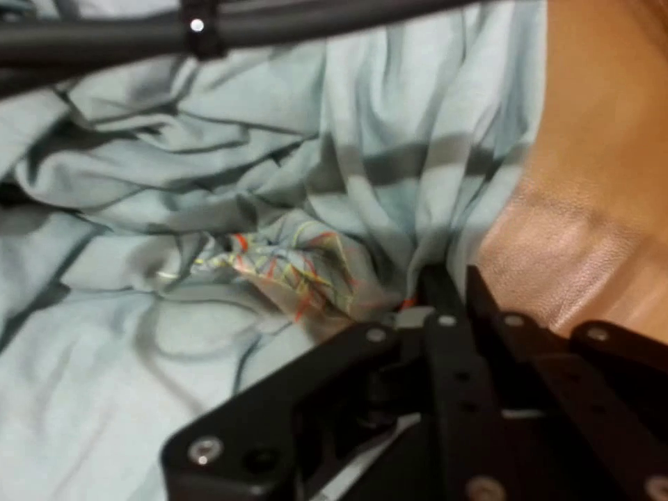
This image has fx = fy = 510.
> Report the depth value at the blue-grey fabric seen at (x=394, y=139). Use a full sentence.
The blue-grey fabric seen at (x=394, y=139) lies at roughly 168 millimeters from the camera.
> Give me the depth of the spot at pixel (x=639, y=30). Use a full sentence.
Looking through the camera, the spot at pixel (x=639, y=30) is about 248 millimeters away.
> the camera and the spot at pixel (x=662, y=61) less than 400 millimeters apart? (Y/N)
Y
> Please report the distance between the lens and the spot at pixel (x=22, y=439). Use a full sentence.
The spot at pixel (x=22, y=439) has a depth from the camera of 180 millimeters.
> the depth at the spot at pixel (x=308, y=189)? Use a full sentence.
The spot at pixel (x=308, y=189) sits 184 millimeters from the camera.
